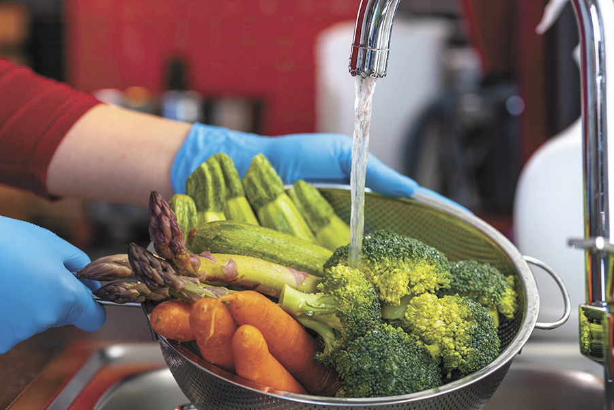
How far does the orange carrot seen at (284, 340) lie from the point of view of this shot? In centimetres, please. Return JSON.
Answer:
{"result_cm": 51.6}
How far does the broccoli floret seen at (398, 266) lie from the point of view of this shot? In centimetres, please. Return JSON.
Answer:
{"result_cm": 52.7}
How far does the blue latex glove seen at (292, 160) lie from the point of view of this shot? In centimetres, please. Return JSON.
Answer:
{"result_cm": 73.6}
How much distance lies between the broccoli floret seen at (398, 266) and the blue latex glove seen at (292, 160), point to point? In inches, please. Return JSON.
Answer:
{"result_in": 9.1}
